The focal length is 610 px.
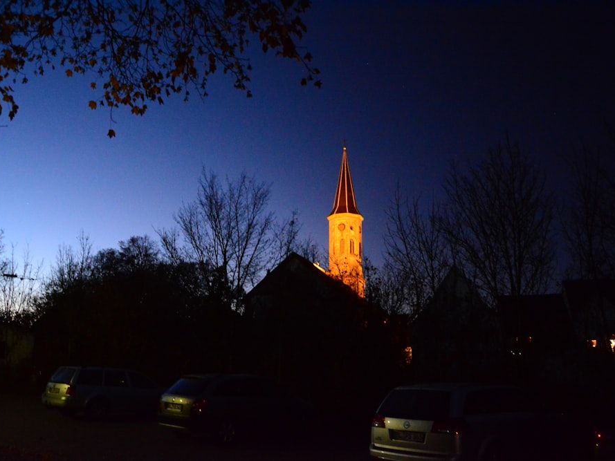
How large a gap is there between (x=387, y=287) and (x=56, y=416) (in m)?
11.5

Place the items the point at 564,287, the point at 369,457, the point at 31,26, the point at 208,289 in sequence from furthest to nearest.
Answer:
the point at 208,289, the point at 564,287, the point at 369,457, the point at 31,26

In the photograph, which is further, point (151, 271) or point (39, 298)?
point (39, 298)

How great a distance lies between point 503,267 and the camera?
1680cm

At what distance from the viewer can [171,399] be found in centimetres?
1390

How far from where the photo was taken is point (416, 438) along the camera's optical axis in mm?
8839

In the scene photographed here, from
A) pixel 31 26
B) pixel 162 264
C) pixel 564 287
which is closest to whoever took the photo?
pixel 31 26

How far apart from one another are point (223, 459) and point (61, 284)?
91.2 ft

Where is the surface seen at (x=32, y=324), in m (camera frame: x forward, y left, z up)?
(39.55, 17.79, -6.10)

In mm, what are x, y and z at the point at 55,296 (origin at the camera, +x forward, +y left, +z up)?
(34503, 14240, -3718)

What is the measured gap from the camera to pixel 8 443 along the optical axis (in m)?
13.6

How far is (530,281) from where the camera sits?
16.6 m

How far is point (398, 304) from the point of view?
62.7 ft

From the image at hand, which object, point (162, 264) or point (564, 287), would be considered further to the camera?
point (162, 264)

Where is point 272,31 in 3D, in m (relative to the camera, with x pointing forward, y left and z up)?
(7.61, 0.43, 2.50)

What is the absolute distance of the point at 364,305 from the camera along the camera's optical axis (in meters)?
19.4

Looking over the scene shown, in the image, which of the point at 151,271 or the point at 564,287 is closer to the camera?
the point at 564,287

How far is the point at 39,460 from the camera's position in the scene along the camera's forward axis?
1113cm

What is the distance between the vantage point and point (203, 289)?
24.3m

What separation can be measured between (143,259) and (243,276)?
32970 millimetres

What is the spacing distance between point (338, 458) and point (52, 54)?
28.9 feet

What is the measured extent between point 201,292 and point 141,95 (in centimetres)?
1651

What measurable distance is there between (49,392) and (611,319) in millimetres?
19589
